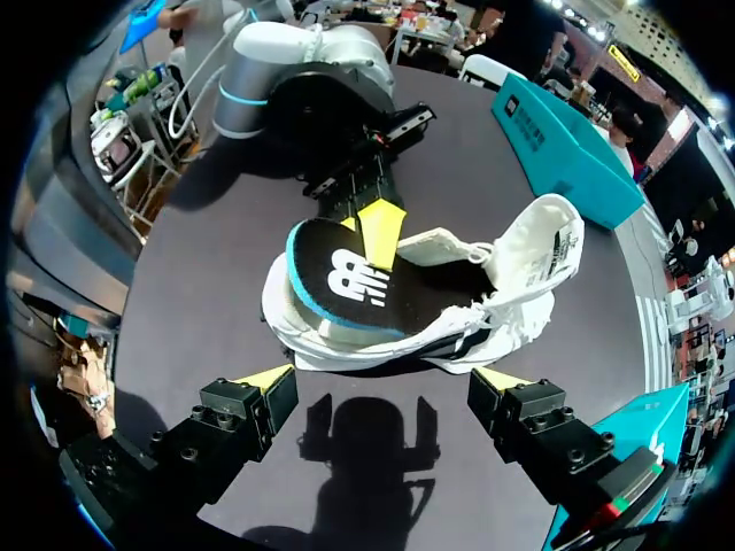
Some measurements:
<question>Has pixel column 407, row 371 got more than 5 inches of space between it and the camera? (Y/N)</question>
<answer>Y</answer>
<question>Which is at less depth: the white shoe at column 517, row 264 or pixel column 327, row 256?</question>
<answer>pixel column 327, row 256</answer>
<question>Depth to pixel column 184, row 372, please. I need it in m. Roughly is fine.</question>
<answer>0.18 meters</answer>
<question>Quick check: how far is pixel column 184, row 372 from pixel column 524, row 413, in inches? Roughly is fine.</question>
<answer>12 inches</answer>
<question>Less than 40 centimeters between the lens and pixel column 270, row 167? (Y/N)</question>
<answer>Y</answer>
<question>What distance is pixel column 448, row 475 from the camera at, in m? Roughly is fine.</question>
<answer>0.19 meters</answer>
